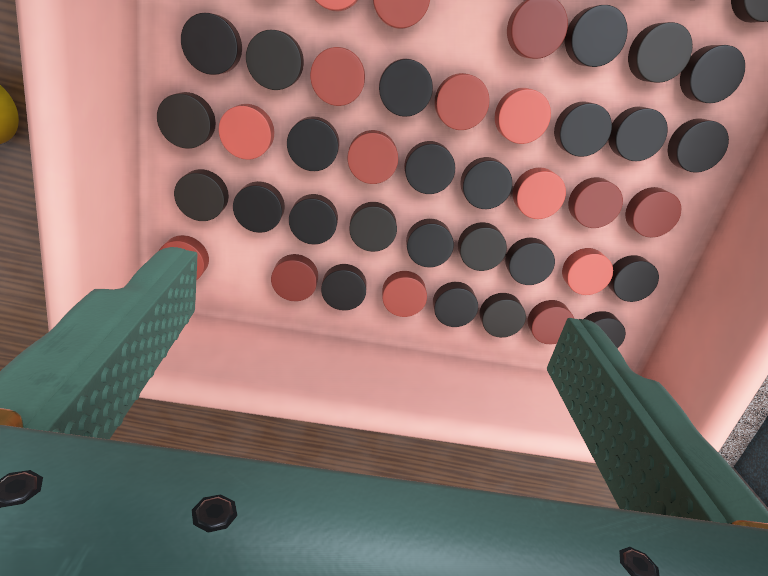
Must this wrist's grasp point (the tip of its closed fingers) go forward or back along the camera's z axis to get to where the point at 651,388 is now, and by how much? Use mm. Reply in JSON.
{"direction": "back", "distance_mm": 29}

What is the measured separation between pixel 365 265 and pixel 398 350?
10.3 cm

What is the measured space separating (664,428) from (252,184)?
422 mm

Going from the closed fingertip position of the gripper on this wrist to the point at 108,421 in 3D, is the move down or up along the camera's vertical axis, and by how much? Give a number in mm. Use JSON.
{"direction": "down", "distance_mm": 18}

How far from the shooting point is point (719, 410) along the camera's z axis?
46.1 centimetres

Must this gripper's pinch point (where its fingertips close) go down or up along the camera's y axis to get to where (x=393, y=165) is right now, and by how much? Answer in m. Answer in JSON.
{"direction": "up", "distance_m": 0.119}

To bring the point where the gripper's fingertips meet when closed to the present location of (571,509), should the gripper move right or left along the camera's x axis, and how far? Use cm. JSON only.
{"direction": "right", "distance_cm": 2.5}

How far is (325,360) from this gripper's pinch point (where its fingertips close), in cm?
36.3

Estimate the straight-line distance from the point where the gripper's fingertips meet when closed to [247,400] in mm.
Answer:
326

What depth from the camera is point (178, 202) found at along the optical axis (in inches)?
18.41

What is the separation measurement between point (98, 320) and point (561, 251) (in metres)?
0.478

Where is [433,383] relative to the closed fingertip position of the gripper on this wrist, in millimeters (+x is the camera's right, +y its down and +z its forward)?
(50, 89, 354)

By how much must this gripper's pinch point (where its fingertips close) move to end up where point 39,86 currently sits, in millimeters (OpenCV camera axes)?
(-225, -140, 175)

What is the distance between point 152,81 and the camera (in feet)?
1.436

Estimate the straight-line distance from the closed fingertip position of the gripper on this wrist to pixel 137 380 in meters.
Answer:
0.070

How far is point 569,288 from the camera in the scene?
532 millimetres

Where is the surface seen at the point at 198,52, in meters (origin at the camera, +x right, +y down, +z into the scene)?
(-0.153, -0.194, 0.413)

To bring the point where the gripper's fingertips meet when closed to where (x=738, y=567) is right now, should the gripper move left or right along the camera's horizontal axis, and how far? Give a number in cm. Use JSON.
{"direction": "right", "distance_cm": 4.5}

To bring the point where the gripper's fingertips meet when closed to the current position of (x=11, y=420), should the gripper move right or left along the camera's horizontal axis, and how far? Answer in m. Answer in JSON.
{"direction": "left", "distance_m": 0.054}

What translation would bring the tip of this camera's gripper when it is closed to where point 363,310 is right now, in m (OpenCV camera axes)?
(-0.022, 0.016, 0.387)
